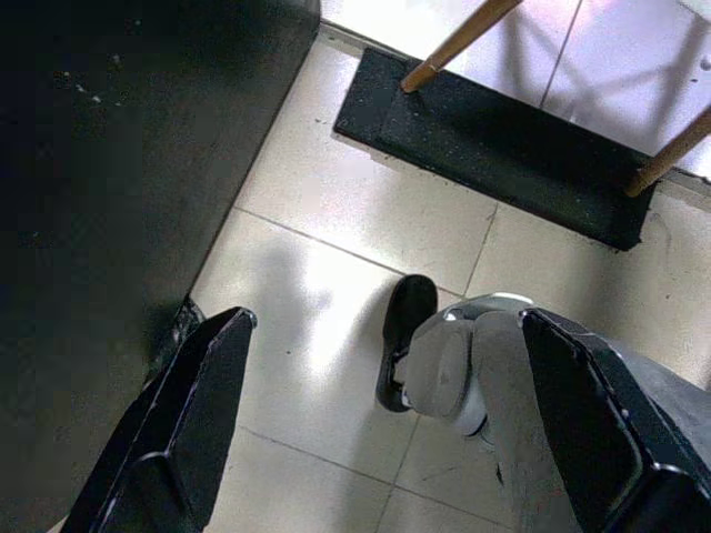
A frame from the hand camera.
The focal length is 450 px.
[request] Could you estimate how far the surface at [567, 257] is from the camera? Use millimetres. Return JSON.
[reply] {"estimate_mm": 683}
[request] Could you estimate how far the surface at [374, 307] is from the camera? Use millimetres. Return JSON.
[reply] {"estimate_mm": 671}
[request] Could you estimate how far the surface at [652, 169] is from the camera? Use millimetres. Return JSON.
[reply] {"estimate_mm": 592}
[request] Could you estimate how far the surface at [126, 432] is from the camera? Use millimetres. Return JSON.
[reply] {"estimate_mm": 70}
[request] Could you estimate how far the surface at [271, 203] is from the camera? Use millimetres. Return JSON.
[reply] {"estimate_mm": 676}
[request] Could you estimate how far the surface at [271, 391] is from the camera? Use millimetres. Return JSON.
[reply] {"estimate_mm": 657}
